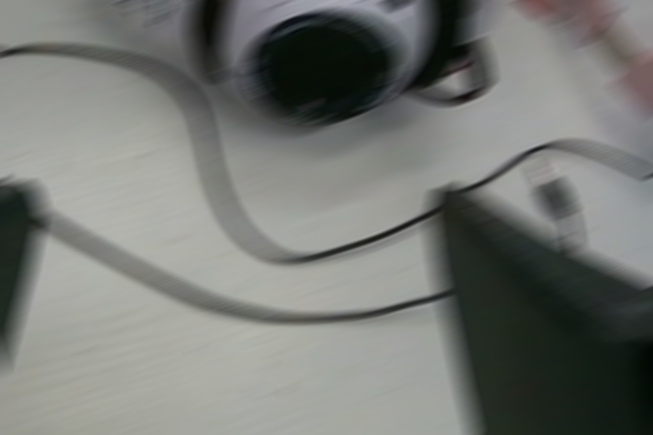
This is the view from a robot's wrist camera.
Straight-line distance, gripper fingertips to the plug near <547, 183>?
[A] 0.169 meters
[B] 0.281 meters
B
